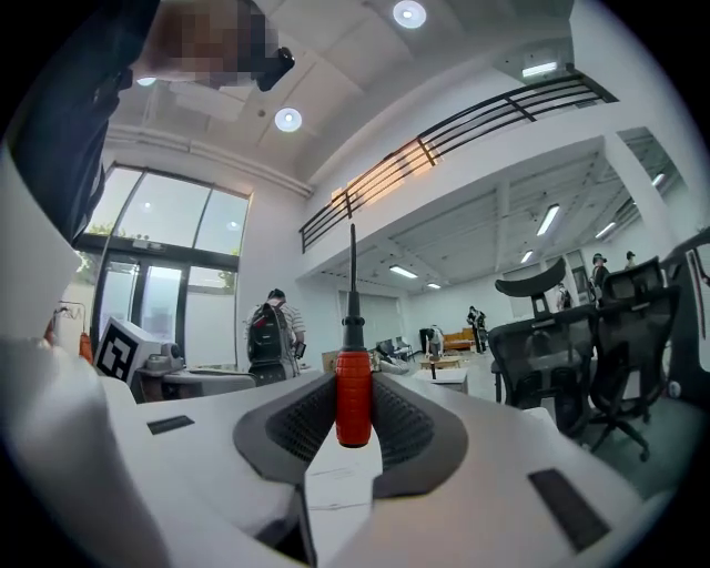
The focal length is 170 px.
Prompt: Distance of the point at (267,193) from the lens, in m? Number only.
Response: 3.40

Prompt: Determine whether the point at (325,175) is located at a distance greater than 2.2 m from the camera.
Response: yes

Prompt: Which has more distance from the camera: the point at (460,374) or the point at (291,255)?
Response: point at (291,255)

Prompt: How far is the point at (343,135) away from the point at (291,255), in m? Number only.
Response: 3.00

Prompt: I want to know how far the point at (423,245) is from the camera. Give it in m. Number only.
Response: 3.21

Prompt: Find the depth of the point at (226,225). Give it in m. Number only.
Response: 2.85

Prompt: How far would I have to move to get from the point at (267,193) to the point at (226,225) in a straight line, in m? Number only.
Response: 1.24

